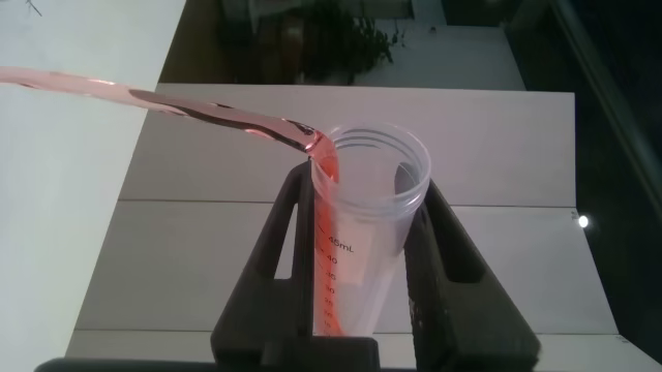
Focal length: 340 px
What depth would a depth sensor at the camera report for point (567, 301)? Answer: Approx. 1.08 m.
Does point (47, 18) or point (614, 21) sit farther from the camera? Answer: Point (614, 21).
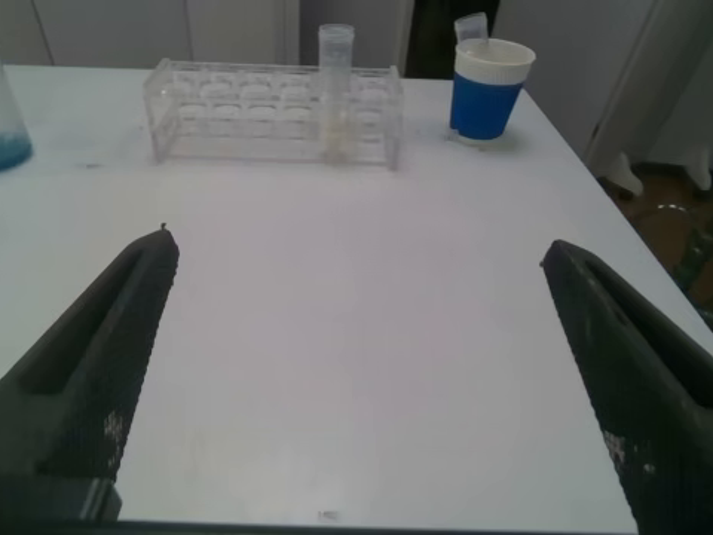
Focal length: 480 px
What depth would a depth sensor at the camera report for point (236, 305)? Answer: Approx. 0.33 m.
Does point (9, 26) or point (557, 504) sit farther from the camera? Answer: Point (9, 26).
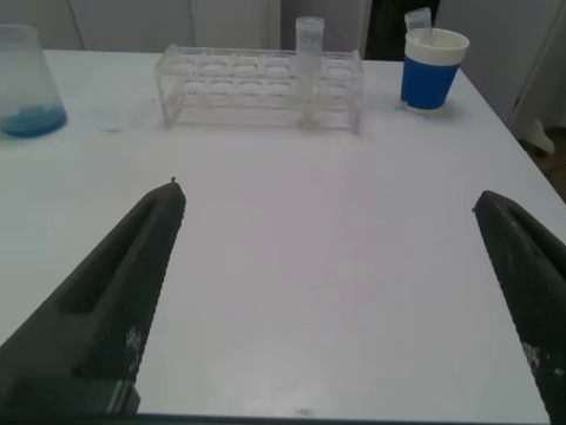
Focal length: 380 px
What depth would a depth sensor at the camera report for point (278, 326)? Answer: Approx. 0.27 m.
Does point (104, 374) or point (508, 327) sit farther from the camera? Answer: Point (508, 327).
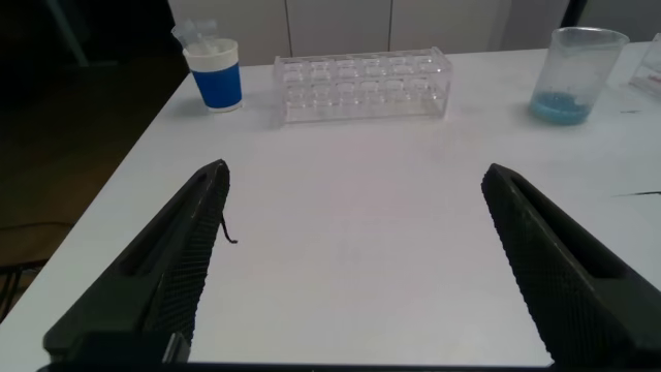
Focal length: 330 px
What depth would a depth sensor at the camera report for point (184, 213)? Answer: Approx. 0.09 m.
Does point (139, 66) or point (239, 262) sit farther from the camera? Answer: Point (139, 66).
